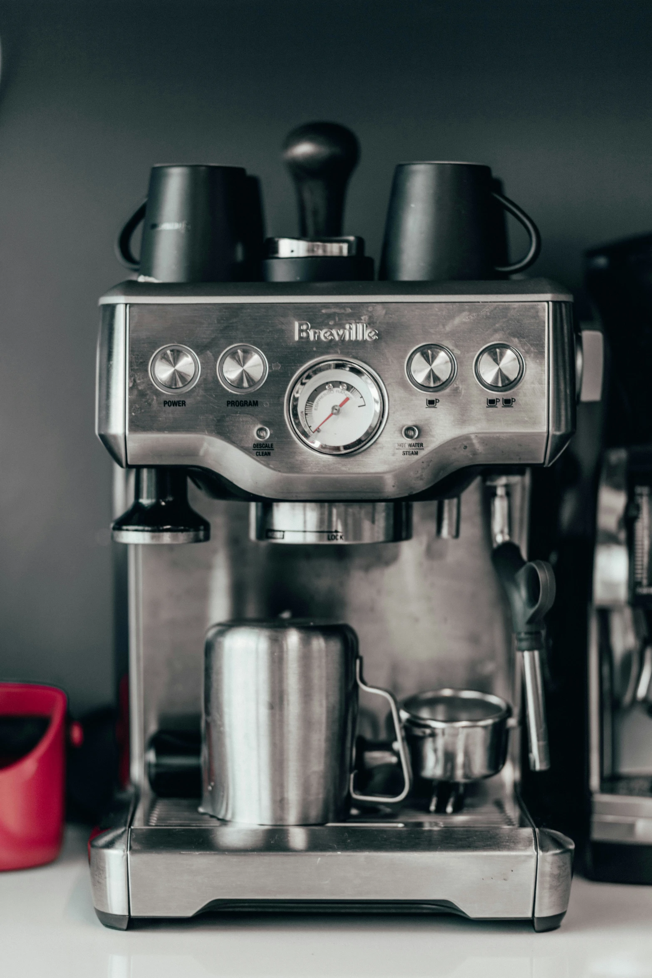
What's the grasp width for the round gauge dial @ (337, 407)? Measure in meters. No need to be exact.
0.05 m.

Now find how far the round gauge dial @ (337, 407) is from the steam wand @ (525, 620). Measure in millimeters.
152 mm.

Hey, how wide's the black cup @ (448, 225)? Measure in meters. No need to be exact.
0.08 m.

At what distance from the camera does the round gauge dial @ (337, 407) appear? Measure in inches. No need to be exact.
34 in.

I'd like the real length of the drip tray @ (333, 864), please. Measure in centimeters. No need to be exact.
25 cm.

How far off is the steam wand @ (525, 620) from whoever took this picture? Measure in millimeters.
887 mm.

